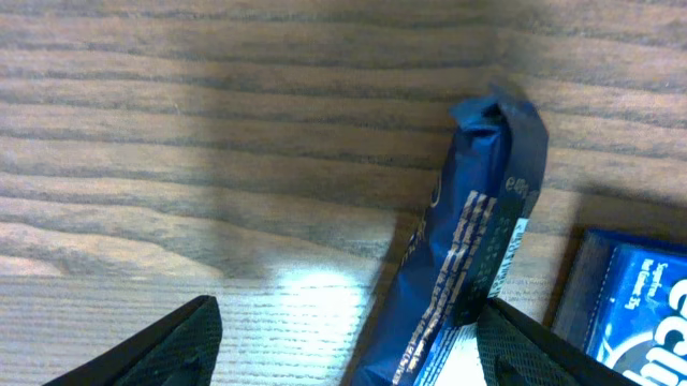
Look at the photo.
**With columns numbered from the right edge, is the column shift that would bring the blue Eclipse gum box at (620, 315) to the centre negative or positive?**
positive

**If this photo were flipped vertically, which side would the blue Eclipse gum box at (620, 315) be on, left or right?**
right

